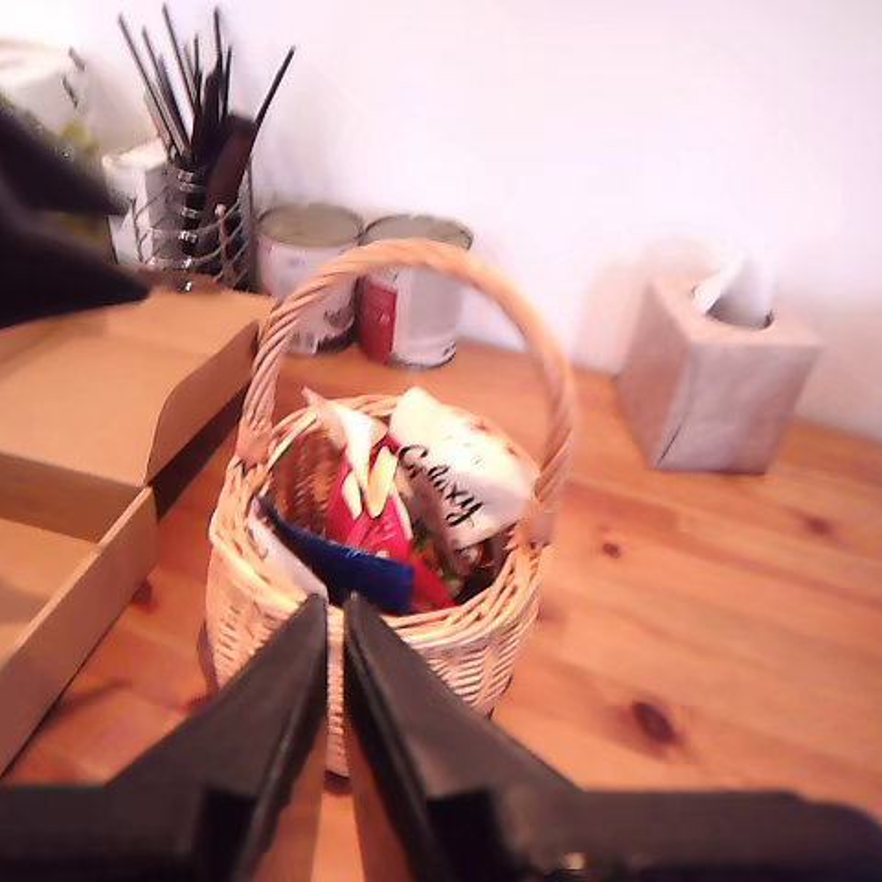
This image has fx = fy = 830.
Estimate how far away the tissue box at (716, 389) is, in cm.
67.1
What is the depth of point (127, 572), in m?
0.545
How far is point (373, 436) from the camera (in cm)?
50.9
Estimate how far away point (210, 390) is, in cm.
62.8
